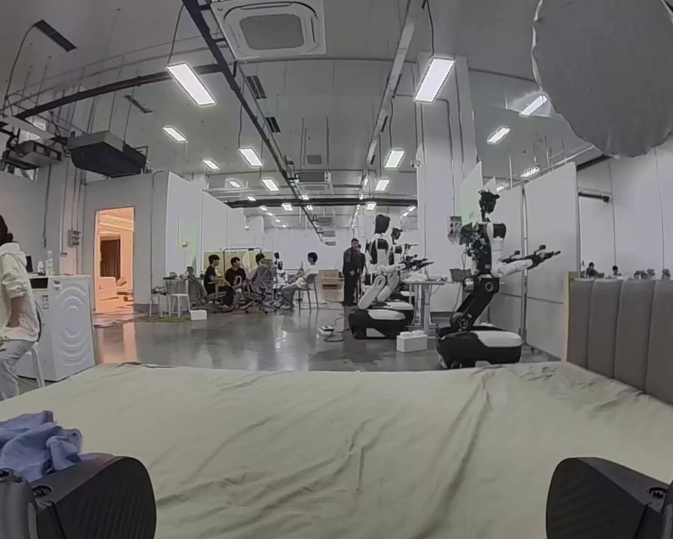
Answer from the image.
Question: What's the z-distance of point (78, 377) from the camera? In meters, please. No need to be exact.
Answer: approximately 1.0 m

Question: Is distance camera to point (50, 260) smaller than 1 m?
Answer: no

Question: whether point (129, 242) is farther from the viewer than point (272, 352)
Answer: yes

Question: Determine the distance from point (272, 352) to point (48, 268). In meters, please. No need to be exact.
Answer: approximately 2.5 m

